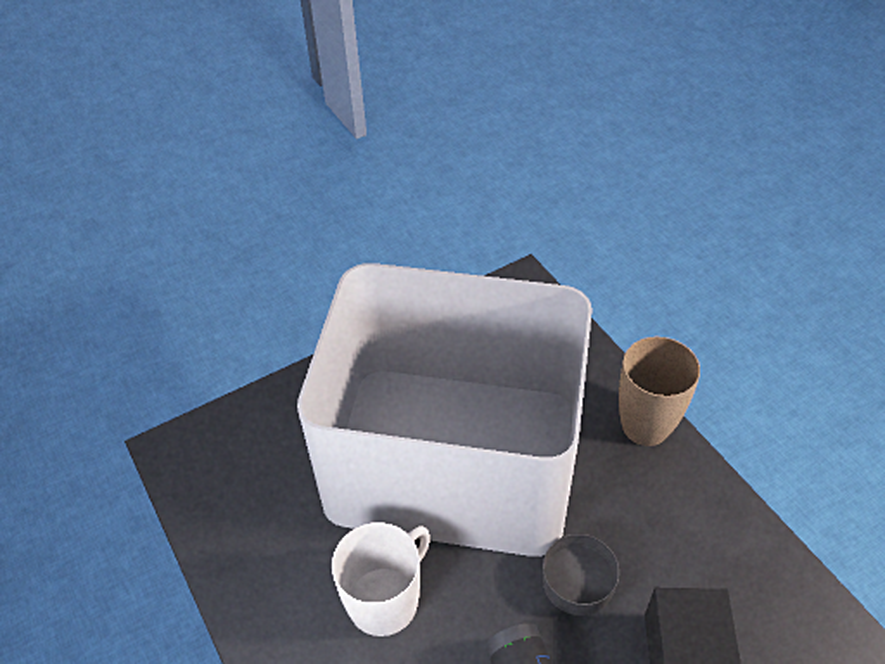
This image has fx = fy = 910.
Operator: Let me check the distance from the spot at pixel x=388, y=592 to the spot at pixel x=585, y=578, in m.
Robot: 0.227
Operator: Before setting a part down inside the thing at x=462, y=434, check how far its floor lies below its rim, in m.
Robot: 0.208
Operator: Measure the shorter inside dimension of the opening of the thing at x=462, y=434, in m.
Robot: 0.233
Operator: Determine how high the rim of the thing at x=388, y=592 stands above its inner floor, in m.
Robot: 0.099
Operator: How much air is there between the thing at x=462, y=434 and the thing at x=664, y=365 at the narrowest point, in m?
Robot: 0.046
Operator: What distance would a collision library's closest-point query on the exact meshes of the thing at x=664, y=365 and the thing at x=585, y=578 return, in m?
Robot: 0.156
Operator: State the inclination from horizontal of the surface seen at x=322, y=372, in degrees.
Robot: 90
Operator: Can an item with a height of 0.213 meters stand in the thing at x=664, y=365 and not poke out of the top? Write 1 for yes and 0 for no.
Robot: 0
